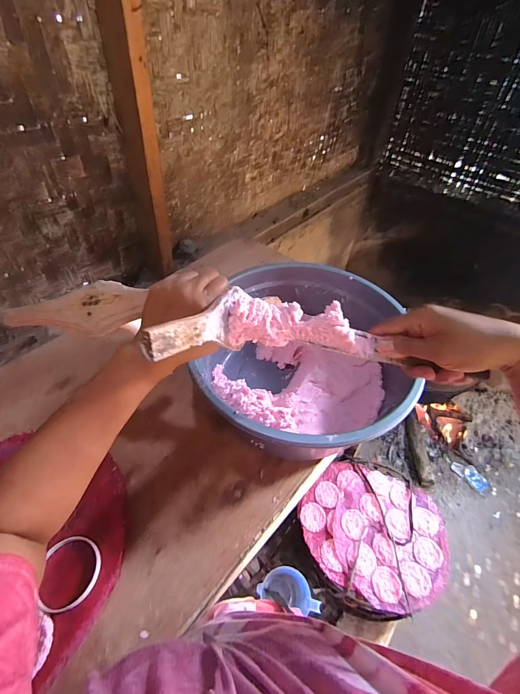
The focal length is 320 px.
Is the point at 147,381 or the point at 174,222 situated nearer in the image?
the point at 147,381

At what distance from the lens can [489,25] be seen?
1.293 m

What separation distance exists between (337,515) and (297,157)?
4.539 feet

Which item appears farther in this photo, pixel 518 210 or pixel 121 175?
pixel 518 210

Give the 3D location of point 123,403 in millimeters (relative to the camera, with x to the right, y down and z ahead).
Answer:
(-140, 57, 330)

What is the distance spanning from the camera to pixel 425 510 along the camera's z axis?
102.9 centimetres

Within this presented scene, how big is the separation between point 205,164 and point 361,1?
0.862m

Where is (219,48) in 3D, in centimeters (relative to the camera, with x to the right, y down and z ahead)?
(-10.8, -79.2, 85.8)

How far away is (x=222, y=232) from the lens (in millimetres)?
1296

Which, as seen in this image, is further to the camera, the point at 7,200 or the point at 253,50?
the point at 253,50

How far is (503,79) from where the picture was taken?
4.422 feet

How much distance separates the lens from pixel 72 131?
73.4cm

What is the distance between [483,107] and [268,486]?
184.6 centimetres

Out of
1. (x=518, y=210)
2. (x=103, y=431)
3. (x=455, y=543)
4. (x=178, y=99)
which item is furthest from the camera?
(x=518, y=210)

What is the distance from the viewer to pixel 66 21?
0.619m

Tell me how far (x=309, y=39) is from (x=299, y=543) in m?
1.662

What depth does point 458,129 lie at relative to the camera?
152.7cm

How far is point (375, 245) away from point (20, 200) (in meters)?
1.842

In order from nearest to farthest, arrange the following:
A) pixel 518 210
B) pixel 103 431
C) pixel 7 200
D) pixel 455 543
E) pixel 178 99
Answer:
pixel 103 431, pixel 7 200, pixel 178 99, pixel 455 543, pixel 518 210

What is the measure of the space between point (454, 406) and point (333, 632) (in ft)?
5.510

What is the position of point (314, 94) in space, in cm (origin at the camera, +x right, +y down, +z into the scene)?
(20.9, -96.3, 123.6)

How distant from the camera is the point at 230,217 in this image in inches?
50.44

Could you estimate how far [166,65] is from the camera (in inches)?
30.89
